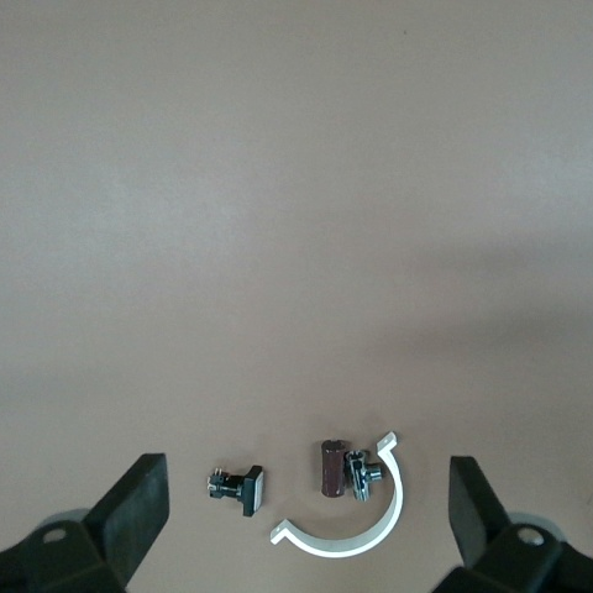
Lining my fingers up with the brown cylinder takes a sideways move of 3 mm to the right.
Measured along the approach axis, the fingertips are short of the brown cylinder by 387 mm.
